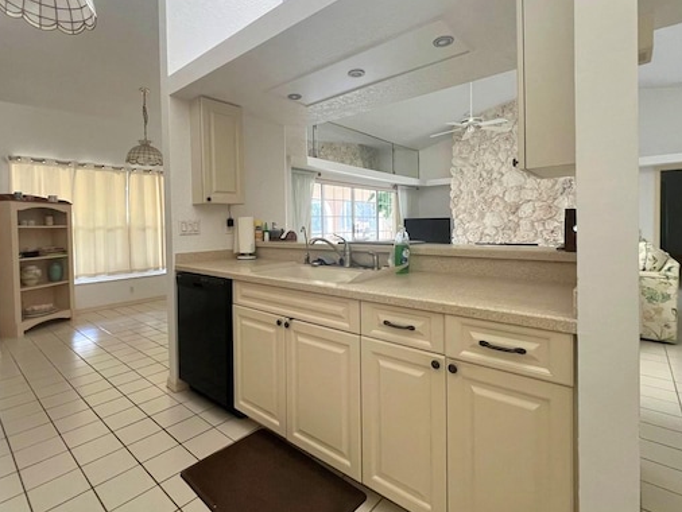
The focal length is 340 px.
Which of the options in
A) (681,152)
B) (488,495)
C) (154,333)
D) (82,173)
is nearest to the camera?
(488,495)

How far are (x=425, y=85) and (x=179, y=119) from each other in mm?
1831

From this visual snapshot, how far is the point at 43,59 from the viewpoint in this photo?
3.29 meters

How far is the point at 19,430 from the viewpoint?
2.01 m

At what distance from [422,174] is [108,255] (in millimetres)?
7413

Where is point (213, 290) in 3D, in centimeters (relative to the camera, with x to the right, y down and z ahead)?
(-81, 21, 214)

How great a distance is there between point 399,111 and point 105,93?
452 cm

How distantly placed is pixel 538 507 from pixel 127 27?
14.1 feet

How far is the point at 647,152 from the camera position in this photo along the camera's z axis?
20.4 feet

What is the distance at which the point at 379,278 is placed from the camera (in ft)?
5.74

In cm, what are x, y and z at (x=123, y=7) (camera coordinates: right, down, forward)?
(-189, -216, 273)

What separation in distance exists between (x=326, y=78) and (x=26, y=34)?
10.0ft

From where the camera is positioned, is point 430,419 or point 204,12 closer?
point 430,419

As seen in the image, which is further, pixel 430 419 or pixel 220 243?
pixel 220 243

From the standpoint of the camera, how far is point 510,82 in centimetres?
563

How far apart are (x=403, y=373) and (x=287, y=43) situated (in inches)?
67.7

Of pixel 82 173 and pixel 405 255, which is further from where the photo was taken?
pixel 82 173

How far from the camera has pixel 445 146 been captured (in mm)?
8817

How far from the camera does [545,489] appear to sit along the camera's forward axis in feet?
3.61

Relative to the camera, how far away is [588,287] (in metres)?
0.96

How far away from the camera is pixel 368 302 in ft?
4.72

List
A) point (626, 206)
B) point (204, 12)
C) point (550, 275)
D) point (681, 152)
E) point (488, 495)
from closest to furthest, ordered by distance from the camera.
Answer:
point (626, 206), point (488, 495), point (550, 275), point (204, 12), point (681, 152)

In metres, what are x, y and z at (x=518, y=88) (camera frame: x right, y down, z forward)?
(0.64, -0.62, 1.26)
